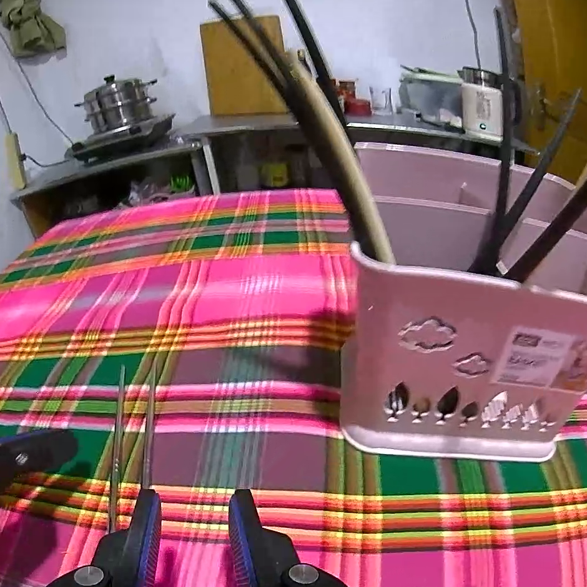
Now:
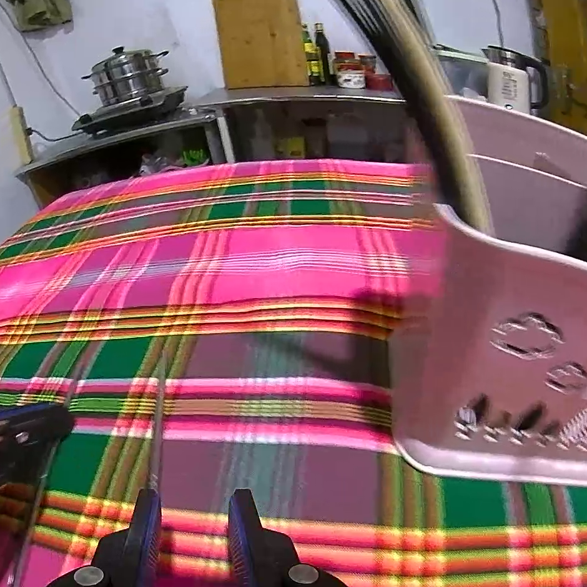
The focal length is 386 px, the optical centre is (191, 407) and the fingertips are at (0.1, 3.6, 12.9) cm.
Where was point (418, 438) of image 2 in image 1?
[357, 424]
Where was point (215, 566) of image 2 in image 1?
[198, 527]
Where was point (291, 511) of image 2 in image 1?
[255, 483]
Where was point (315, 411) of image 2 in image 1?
[275, 406]
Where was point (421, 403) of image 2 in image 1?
[358, 395]
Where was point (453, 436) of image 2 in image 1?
[385, 421]
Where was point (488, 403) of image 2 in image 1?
[409, 392]
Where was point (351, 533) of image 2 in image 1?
[302, 499]
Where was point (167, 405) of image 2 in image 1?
[156, 407]
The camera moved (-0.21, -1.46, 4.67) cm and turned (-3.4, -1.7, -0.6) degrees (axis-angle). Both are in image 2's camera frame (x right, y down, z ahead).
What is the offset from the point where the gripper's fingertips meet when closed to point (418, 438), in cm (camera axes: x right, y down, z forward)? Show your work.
In image 1: (357, 424)
Lens distortion: too large to triangulate
Estimated depth ≈ 14.4 cm
Right of the camera ≈ 9.7 cm
Down from the camera ≈ 1.3 cm
From the fingertips = (right, down, depth) - fingertips = (9.7, 1.3, 14.4) - (0.1, 3.6, 12.9) = (9.6, -2.3, 1.5) cm
If I closed now, would that point be between the fingertips? no
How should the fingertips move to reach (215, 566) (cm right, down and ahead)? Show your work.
In image 1: (198, 527)
Lens distortion: too large to triangulate
Estimated depth ≈ 14.6 cm
Right of the camera ≈ 1.0 cm
Down from the camera ≈ 6.4 cm
From the fingertips = (right, down, depth) - fingertips = (1.0, 6.4, 14.6) - (0.1, 3.6, 12.9) = (0.9, 2.8, 1.7) cm
If I closed now, would that point be between the fingertips? no
